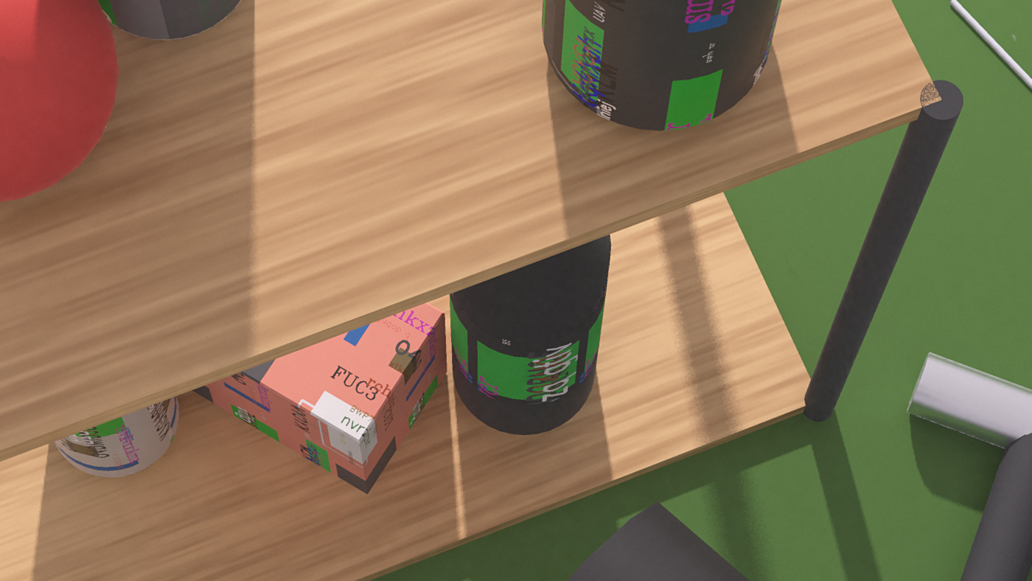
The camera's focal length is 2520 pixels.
The camera depth at point (684, 243) is one hundred seven centimetres.
Point (705, 420) sits one hundred five centimetres from the camera.
Point (180, 400) is at a depth of one hundred five centimetres.
In the comparison between point (803, 178) and point (382, 200), the closer to the camera is point (382, 200).
The estimated depth of point (656, 247) from the camera is one hundred seven centimetres.
Taking depth into account, point (803, 178) and point (382, 200) are thirty-eight centimetres apart.
The distance from the camera to point (881, 391) is one hundred six centimetres.
